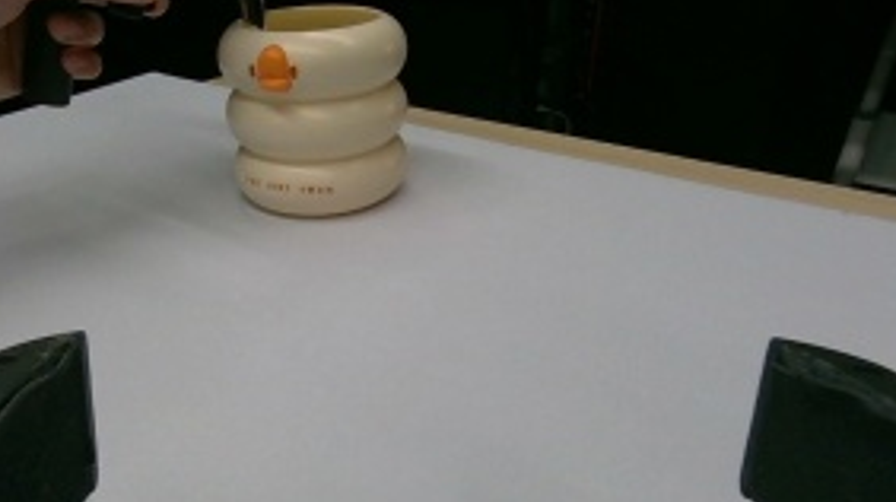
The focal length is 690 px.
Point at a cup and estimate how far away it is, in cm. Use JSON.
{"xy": [309, 68], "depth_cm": 34.1}
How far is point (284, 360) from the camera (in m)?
0.28
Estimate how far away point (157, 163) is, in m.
0.48
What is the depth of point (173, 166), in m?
0.47
